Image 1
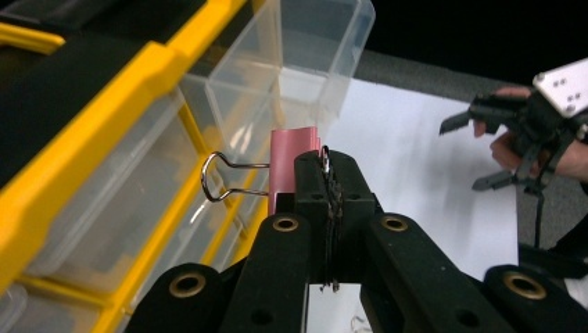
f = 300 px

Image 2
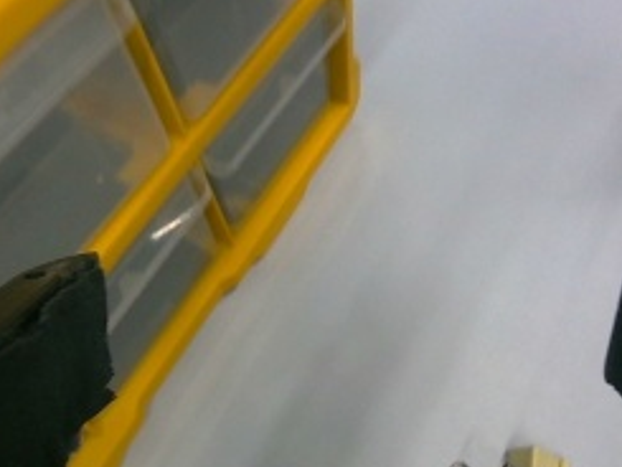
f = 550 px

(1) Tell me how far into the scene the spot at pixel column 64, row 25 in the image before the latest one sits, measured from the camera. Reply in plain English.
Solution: The estimated depth of the spot at pixel column 64, row 25 in the image before the latest one from the camera is 7.0 inches.
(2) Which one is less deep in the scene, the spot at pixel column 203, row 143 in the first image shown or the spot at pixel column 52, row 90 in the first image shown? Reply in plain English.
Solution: Looking at the spot at pixel column 203, row 143 in the first image shown and the spot at pixel column 52, row 90 in the first image shown, what sits nearer the lens is the spot at pixel column 52, row 90 in the first image shown.
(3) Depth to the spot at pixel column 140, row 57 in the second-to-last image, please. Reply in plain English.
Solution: The distance between the lens and the spot at pixel column 140, row 57 in the second-to-last image is 6.3 inches.
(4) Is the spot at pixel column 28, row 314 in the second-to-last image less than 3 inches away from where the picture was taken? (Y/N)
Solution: N.
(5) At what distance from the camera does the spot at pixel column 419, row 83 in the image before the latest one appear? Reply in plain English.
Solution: From the lens, the spot at pixel column 419, row 83 in the image before the latest one is about 53.7 inches away.
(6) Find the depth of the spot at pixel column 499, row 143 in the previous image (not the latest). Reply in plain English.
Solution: The spot at pixel column 499, row 143 in the previous image (not the latest) is at a depth of 16.1 inches.
